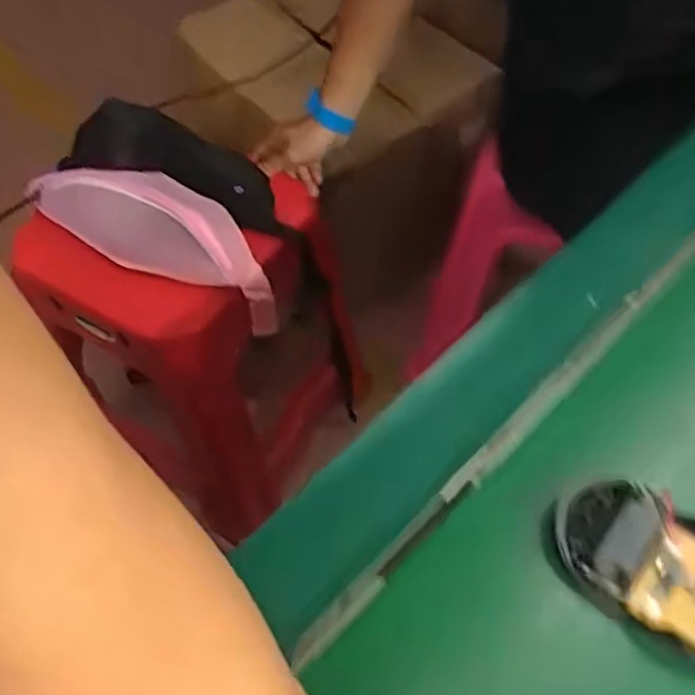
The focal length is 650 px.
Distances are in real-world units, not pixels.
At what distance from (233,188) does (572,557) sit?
0.624m

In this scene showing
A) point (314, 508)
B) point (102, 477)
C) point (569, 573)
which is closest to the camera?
point (102, 477)

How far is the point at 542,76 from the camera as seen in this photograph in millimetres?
1166

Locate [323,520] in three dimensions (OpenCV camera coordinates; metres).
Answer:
(-0.012, 0.087, 0.327)

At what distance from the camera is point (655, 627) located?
10.80 inches

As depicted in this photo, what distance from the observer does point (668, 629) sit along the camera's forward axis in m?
0.274

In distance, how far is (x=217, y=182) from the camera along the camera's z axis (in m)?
0.789

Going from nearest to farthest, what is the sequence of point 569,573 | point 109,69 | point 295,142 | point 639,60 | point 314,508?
point 569,573 < point 314,508 < point 295,142 < point 639,60 < point 109,69

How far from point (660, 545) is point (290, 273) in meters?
0.632

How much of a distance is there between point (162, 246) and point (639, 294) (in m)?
0.524

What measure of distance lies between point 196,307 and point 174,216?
108 mm

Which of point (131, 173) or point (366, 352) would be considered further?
point (366, 352)

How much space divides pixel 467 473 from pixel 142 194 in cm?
54.8

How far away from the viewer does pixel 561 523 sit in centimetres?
29.7

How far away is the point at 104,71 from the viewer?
3.893 ft

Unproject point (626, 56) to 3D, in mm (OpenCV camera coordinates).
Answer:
(433, -451, 1014)

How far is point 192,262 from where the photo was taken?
0.729m

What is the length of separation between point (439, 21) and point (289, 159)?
0.485m

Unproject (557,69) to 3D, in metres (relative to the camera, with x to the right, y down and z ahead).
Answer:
(0.370, -0.491, 1.153)

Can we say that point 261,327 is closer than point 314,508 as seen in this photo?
No

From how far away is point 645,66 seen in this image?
3.284ft

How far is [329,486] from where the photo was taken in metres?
0.322

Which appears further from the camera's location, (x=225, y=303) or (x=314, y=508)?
(x=225, y=303)
